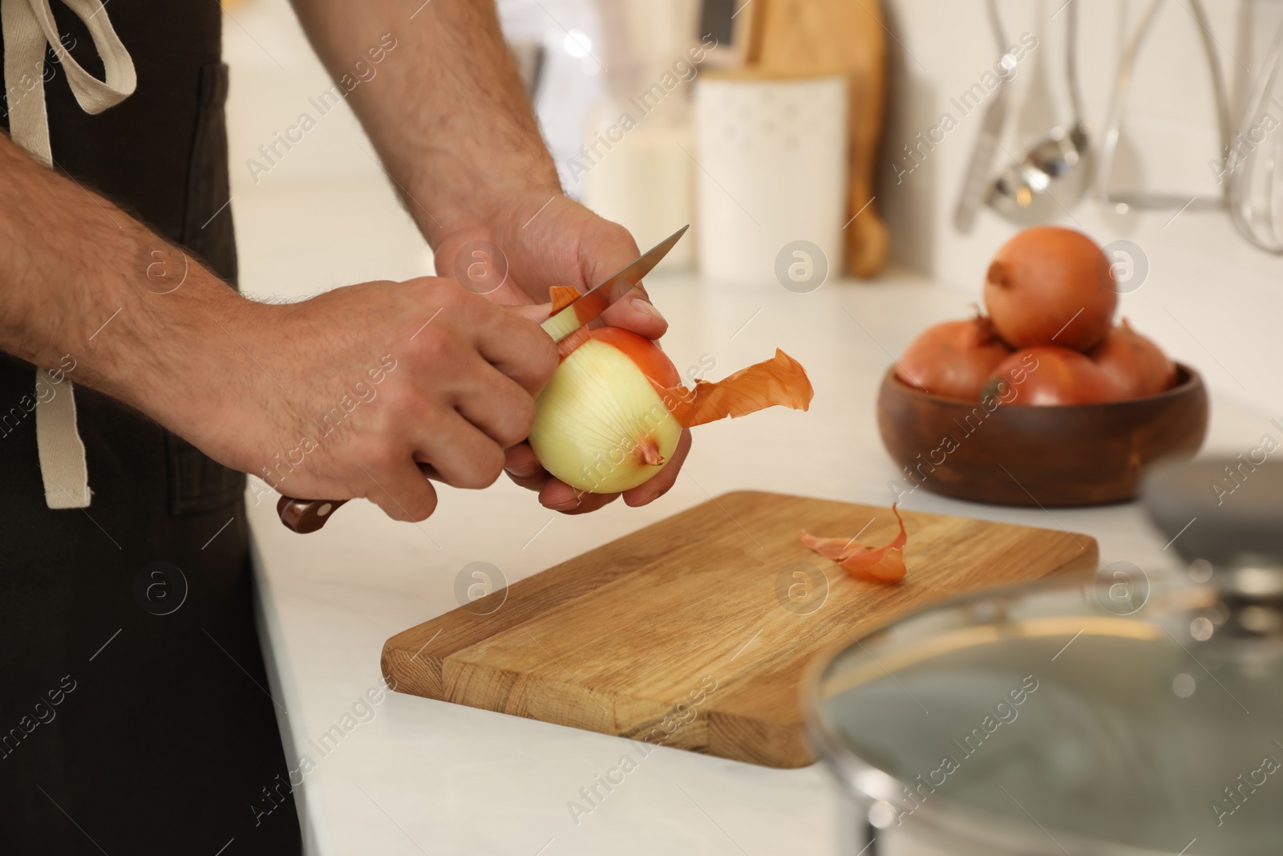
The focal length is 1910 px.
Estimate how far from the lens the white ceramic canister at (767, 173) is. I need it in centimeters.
Approximately 152.2 cm.
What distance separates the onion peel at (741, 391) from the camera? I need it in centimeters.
Approximately 85.9 cm.
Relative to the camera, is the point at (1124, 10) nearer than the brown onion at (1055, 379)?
No.
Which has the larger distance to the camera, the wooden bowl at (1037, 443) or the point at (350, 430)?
The wooden bowl at (1037, 443).
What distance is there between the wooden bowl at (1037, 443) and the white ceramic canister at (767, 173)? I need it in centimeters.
Approximately 63.0 cm.
